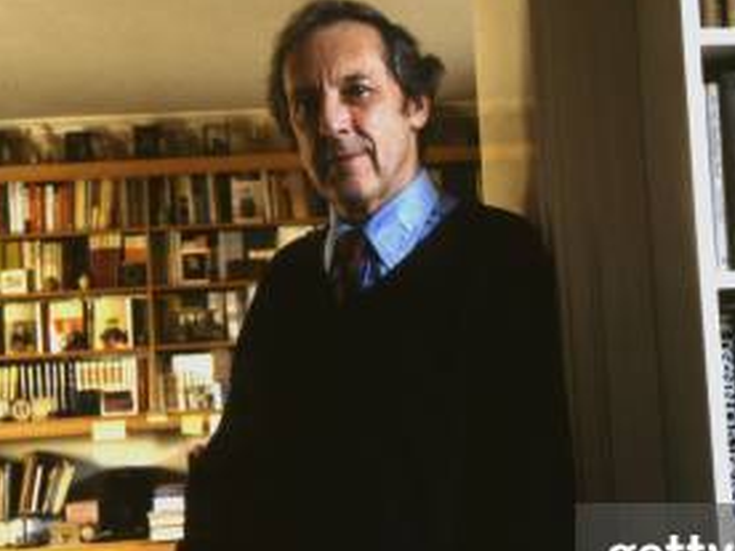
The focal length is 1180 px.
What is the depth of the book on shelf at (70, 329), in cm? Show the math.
Endpoints: (67, 298), (67, 352)
Physical span ~ 24.1 cm
Apparent span = 352 - 298 = 54 px
Distance from the camera = focal length * physical span / apparent span = 1180 * 24.1 / 54 = 526.6 cm
